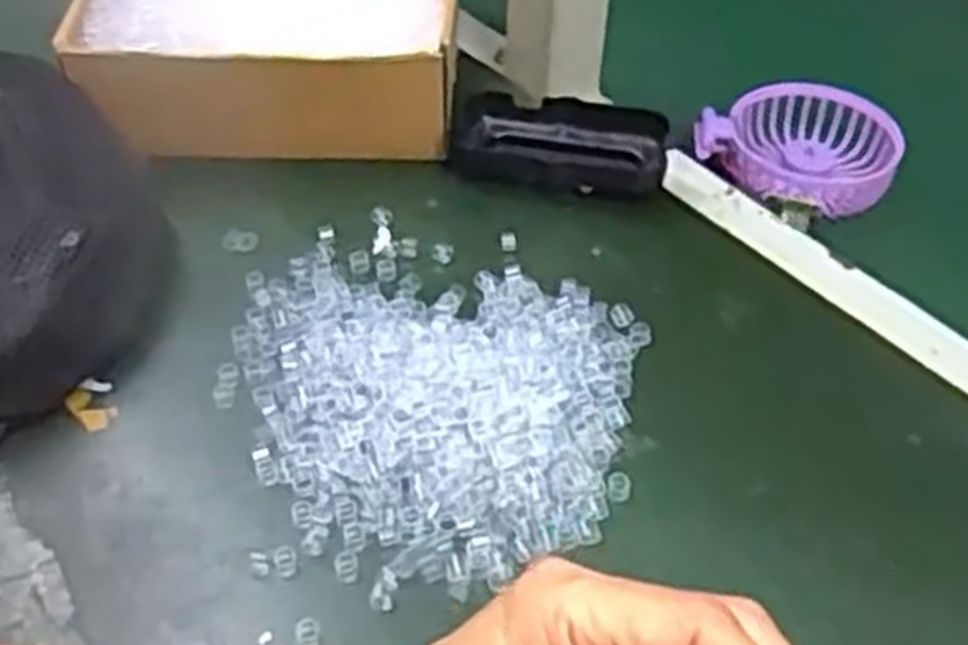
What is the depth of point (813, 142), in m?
0.630
